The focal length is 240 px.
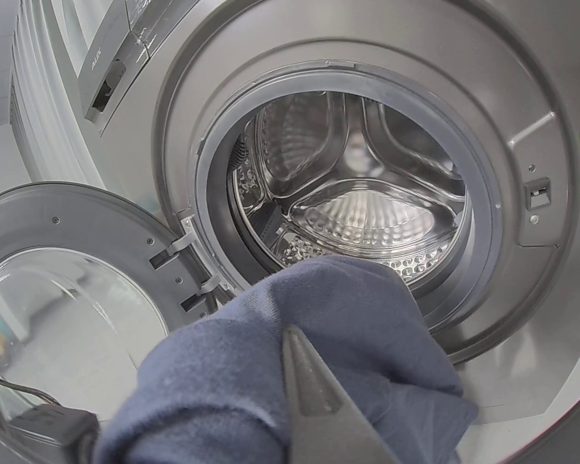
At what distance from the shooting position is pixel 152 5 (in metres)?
0.142

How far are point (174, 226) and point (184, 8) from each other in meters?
0.285

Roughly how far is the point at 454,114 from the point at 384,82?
5.2 cm

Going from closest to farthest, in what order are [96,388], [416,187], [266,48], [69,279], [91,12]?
[266,48], [69,279], [96,388], [416,187], [91,12]

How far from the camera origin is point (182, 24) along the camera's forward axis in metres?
0.153

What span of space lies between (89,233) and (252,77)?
268mm

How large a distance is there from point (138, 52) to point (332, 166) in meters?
0.401

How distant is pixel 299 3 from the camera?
4.90 inches

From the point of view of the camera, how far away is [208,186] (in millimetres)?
262

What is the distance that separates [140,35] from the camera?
169mm

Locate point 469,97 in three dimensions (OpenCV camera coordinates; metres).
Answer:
(0.124, -0.085, 0.124)

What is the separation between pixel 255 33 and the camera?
0.150 metres

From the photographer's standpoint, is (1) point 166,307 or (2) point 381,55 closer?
(2) point 381,55

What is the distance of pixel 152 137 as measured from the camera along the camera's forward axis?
250 millimetres

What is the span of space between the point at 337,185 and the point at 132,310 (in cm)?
44.5

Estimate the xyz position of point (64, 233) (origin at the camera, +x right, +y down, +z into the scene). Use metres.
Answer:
(-0.280, 0.012, 0.225)

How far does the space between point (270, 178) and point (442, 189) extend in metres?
0.387

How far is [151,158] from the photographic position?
27.3 centimetres

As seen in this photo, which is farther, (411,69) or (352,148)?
(352,148)

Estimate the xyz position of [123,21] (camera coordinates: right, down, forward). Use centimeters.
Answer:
(-18.4, -23.0, 16.4)

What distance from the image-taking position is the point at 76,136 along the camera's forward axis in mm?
897

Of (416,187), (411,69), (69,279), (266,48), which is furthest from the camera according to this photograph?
(416,187)

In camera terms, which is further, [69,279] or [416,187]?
[416,187]
